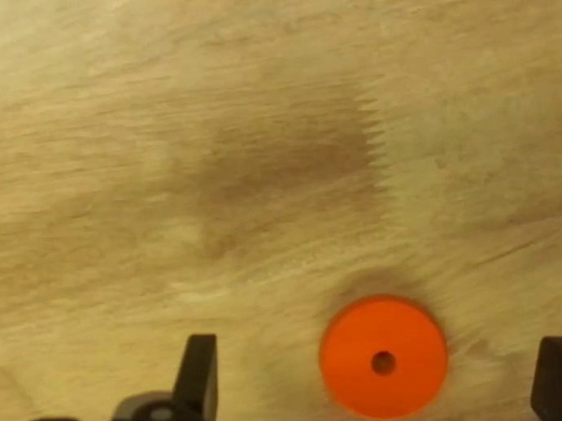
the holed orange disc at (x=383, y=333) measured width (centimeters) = 4
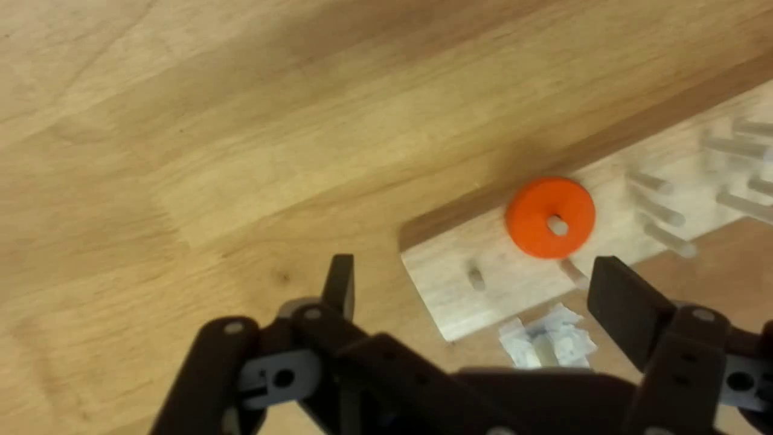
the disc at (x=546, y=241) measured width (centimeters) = 4
